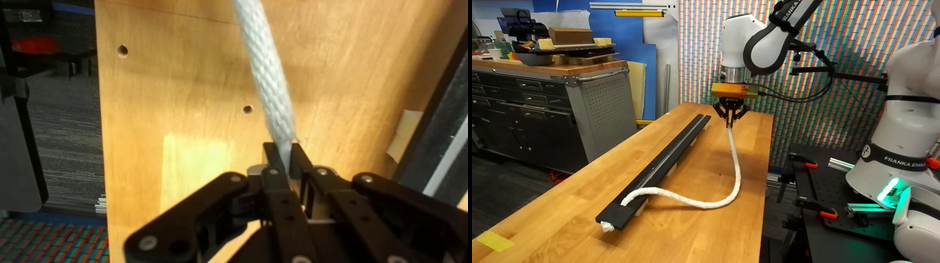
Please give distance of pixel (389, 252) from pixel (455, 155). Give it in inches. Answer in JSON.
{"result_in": 9.0}
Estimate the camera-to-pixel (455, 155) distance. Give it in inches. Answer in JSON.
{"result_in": 9.4}
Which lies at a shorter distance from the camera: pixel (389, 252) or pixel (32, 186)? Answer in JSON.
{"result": "pixel (389, 252)"}
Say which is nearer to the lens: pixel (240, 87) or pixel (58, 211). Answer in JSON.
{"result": "pixel (240, 87)"}
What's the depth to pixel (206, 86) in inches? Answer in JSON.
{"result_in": 10.6}
